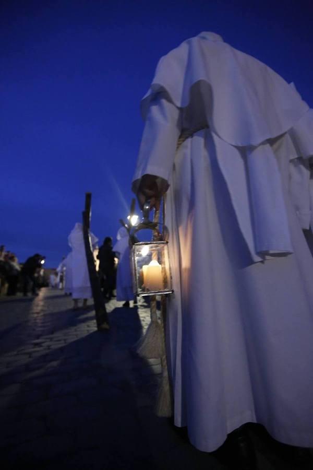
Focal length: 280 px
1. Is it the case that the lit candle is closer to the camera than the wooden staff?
Yes.
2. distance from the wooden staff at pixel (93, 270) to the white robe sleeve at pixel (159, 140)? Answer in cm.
274.8 centimetres.
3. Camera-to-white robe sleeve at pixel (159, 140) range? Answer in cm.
108.6 centimetres.
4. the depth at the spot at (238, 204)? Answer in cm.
100.8 centimetres.
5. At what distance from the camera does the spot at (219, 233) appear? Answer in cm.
108.2 centimetres.
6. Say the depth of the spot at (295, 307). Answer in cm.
95.8 centimetres.
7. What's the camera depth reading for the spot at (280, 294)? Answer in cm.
96.9 centimetres.
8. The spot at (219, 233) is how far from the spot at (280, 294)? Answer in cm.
30.0 centimetres.
